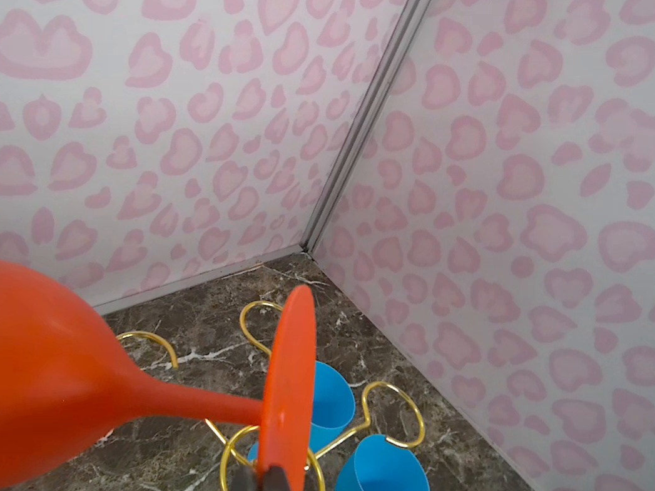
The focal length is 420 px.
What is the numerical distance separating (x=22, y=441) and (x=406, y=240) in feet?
2.71

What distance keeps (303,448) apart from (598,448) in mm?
803

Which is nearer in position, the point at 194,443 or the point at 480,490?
the point at 194,443

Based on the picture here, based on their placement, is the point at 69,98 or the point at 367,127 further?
the point at 367,127

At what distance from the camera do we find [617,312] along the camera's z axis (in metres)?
0.71

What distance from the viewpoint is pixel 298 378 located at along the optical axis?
137 millimetres

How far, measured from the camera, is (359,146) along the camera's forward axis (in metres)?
0.90

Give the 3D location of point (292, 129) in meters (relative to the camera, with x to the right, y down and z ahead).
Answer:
(-0.068, -0.194, 0.755)

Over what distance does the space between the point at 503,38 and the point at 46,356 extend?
784mm

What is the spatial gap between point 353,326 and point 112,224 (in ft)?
1.61

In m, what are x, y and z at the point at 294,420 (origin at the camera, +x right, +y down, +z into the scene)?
(-0.011, 0.052, 0.132)

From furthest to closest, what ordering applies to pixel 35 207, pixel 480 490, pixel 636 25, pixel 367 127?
1. pixel 367 127
2. pixel 480 490
3. pixel 636 25
4. pixel 35 207

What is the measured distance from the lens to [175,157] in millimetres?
597

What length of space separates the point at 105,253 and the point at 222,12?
1.183 ft

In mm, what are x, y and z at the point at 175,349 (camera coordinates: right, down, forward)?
(-241, 153, 629)

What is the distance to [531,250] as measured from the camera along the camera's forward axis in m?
0.77

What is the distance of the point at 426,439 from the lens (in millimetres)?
723

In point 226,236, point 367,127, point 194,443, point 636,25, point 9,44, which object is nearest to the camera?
point 9,44

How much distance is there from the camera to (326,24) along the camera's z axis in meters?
0.67

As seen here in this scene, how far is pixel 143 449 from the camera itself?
50.2cm

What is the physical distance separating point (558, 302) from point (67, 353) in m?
0.78

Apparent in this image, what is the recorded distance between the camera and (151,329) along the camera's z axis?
0.64 metres

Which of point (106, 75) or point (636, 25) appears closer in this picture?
point (106, 75)
